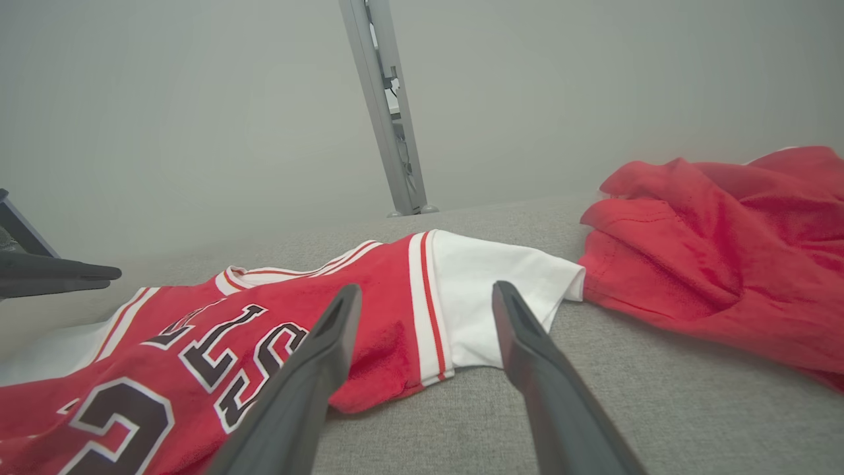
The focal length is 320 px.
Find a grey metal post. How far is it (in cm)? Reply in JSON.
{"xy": [386, 111], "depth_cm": 57.1}
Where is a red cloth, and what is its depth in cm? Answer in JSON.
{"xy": [725, 264], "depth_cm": 18.2}
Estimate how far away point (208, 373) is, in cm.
17.3
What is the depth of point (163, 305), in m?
0.273
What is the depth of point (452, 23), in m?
0.488
